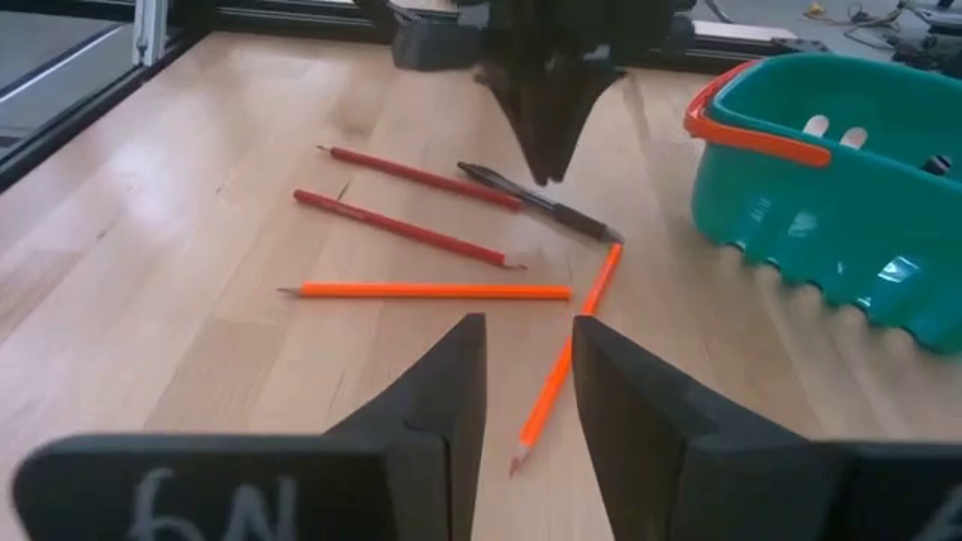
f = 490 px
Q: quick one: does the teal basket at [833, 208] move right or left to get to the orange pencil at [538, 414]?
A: left
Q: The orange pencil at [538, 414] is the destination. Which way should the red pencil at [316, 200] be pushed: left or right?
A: right
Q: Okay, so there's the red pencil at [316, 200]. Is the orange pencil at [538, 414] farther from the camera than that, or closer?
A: closer
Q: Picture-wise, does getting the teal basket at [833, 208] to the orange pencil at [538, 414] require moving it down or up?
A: down
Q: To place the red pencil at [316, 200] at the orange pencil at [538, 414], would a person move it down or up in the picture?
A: down
